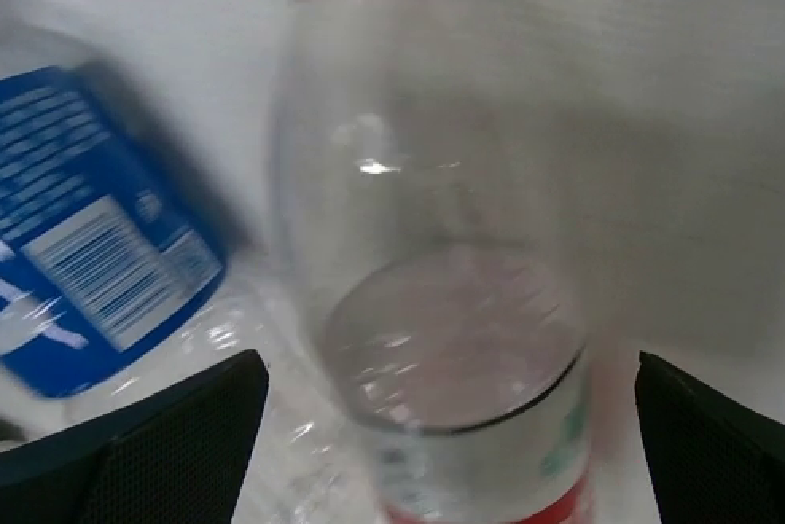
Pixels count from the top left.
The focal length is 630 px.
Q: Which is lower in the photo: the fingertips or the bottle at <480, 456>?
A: the bottle at <480, 456>
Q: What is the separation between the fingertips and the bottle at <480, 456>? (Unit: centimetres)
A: 2.5 cm
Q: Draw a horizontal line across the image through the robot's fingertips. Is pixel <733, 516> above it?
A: no
